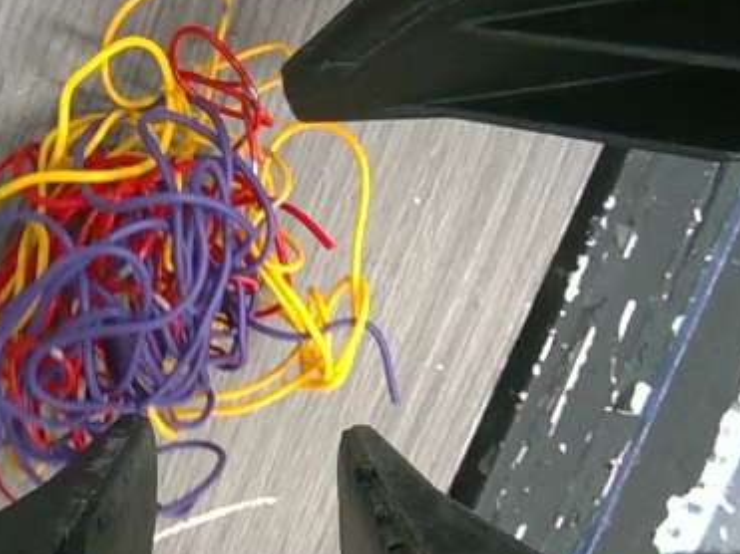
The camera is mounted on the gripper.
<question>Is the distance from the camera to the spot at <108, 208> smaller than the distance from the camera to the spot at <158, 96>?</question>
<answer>yes</answer>
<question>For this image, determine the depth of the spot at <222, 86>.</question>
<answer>19.2 centimetres</answer>
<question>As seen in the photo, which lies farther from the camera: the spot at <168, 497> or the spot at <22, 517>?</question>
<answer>the spot at <168, 497></answer>
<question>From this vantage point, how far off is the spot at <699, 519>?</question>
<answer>35.7 centimetres</answer>
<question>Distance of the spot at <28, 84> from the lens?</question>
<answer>18.4 centimetres</answer>
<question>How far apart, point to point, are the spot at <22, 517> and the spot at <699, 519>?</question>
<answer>32.1 centimetres</answer>
